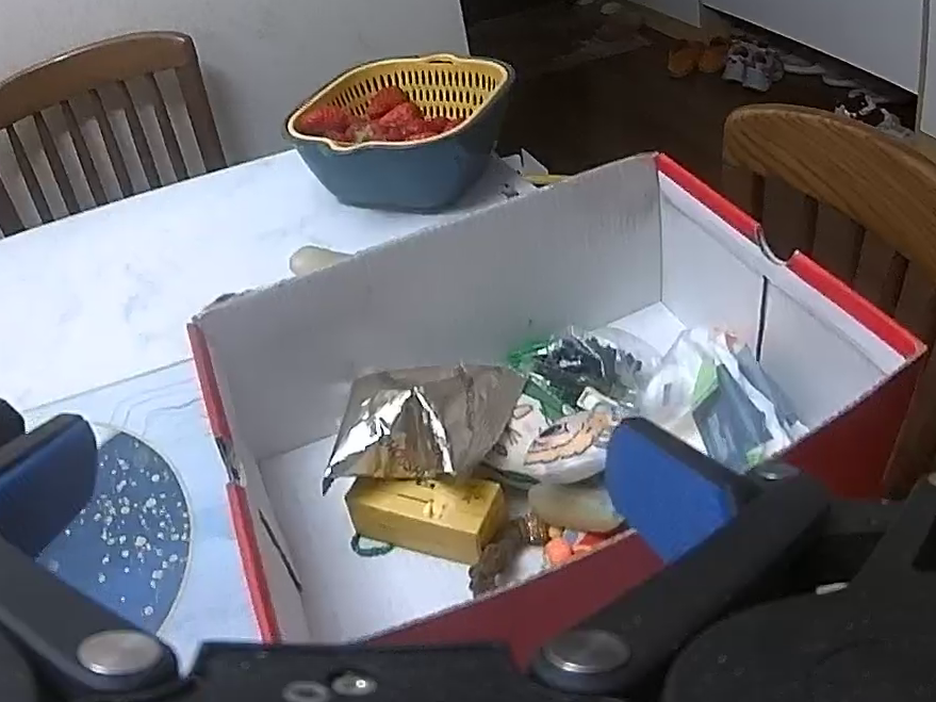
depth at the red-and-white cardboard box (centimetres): 45.9
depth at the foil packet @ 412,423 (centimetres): 35.8
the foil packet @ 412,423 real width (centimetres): 5.1
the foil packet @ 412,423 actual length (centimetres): 8.6
